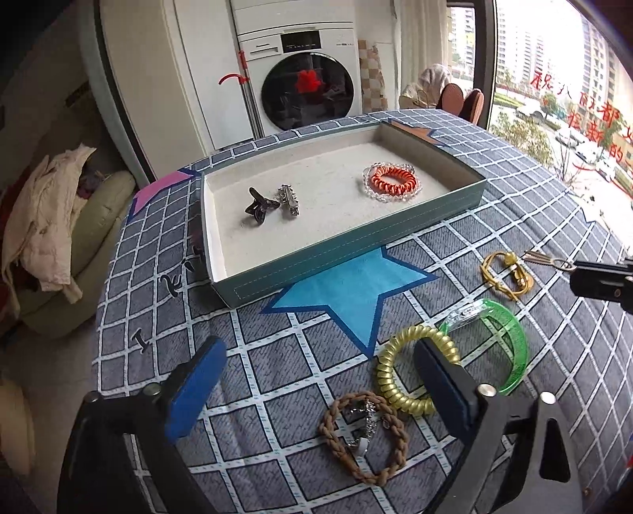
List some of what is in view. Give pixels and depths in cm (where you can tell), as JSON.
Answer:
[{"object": "teal tray", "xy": [356, 253], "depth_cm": 20.3}, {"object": "clear bead bracelet", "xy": [393, 182]}, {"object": "green bangle", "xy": [510, 348]}, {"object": "silver clip", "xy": [287, 199], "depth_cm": 25.8}, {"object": "brown braided bracelet", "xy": [364, 435]}, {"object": "washing machine", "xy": [304, 79], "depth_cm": 96.5}]

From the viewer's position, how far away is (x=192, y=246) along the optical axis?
0.802ft

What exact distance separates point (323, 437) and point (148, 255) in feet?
0.93

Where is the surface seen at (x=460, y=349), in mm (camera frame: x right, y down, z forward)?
(100, 56, 146)

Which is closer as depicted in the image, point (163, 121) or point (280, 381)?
point (280, 381)

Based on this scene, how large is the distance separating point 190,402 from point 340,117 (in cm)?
144.6

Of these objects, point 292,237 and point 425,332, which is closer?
point 425,332

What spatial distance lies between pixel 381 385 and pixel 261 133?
3.979 feet

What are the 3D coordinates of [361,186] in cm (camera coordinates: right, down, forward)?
(5.0, -9.9, 27.1)

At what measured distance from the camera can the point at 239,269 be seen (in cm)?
21.4

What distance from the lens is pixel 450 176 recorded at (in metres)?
0.26

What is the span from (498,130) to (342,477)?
5.21 metres

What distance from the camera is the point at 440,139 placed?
36.4 centimetres

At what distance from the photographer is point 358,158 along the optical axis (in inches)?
12.59

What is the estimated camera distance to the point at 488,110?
823mm

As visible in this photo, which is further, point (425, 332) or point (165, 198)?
point (165, 198)

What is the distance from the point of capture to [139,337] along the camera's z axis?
18.3cm

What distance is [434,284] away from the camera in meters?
0.18
